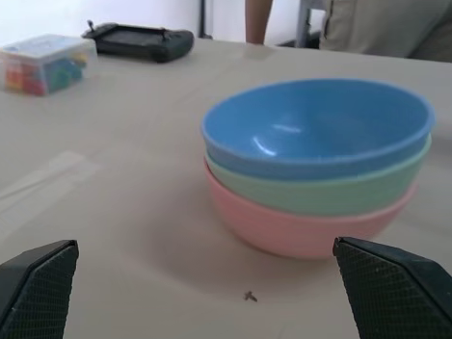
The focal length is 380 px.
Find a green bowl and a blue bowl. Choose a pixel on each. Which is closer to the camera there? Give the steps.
Green bowl: pixel (372, 192), depth: about 20.0 cm
Blue bowl: pixel (317, 129), depth: about 30.2 cm
Comparison: 20.0 < 30.2
Closer to the camera: green bowl
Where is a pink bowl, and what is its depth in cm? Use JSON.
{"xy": [289, 235], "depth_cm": 22.0}
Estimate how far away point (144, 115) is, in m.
0.466
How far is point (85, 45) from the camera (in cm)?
58.8
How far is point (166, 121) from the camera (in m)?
0.445
